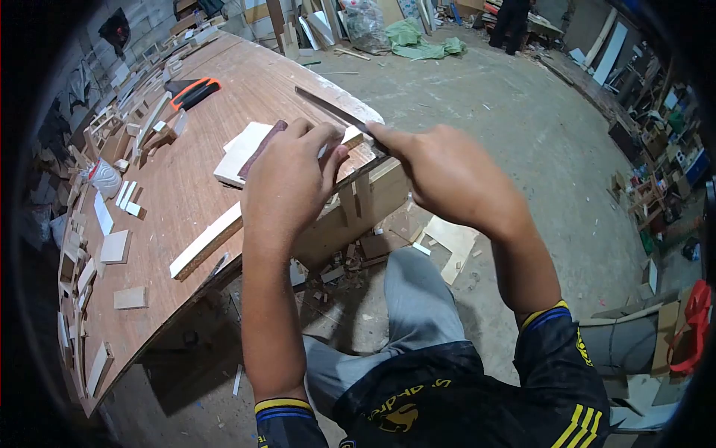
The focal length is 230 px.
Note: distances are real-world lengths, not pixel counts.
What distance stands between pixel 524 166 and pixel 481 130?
0.389m

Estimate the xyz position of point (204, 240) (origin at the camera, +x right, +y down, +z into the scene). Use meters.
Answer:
(-0.180, 0.009, 0.202)

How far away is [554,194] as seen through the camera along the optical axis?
3.806ft

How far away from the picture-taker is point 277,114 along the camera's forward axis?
0.299m

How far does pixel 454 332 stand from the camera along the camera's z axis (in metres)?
0.533

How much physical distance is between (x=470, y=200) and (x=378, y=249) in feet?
2.737

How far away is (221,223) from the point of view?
208 millimetres

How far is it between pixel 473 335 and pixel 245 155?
1028mm

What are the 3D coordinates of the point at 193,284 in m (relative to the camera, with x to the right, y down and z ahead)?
(-0.202, 0.060, 0.200)

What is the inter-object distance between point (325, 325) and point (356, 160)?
80.3 centimetres

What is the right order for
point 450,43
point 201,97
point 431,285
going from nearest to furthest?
point 201,97
point 431,285
point 450,43

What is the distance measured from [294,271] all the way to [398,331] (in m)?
0.525

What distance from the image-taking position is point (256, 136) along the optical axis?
247 mm

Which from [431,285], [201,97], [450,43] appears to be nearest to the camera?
[201,97]

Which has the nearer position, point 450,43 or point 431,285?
point 431,285

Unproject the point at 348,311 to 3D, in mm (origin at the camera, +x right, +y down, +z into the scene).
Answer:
(-93, 332, 911)

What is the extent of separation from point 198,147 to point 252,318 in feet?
0.962

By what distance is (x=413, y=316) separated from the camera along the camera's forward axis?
56.7 centimetres

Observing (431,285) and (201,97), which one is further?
(431,285)

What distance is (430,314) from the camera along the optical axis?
21.76 inches

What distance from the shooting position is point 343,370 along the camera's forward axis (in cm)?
54.1

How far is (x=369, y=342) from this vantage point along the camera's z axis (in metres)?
0.857
